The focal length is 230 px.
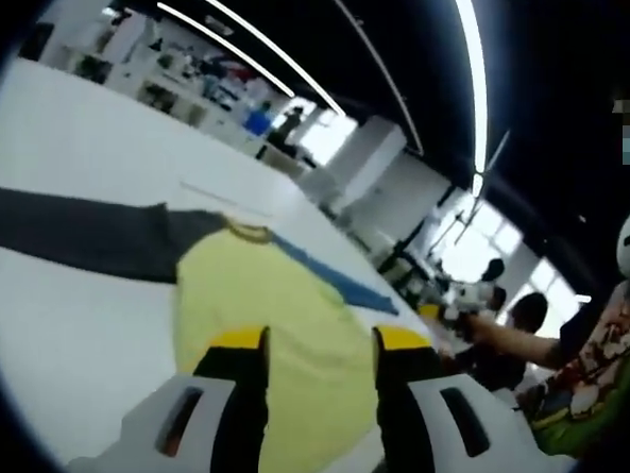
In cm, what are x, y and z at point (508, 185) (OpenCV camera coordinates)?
(356.2, -92.3, 293.4)

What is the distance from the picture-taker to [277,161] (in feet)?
9.499

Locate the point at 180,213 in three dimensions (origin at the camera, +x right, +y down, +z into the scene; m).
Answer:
(-0.226, -0.038, 0.328)

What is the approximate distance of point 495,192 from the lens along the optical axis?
3552 mm

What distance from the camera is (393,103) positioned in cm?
370.8

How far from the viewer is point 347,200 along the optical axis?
4.543m

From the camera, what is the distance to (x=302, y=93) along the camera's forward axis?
5.539 metres

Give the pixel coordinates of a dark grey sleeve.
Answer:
(77, 233)

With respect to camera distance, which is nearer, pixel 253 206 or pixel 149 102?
pixel 253 206

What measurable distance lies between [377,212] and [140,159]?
4880mm

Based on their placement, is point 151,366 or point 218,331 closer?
point 151,366

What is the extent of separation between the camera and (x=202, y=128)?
6.137ft

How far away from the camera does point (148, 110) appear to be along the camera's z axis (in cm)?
60.5

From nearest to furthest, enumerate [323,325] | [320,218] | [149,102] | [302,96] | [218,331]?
[218,331], [323,325], [320,218], [149,102], [302,96]

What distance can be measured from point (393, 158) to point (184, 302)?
198.72 inches

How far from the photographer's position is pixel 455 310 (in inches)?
16.73

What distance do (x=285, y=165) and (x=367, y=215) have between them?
2.668m

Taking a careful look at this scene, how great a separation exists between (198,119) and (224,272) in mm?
2365
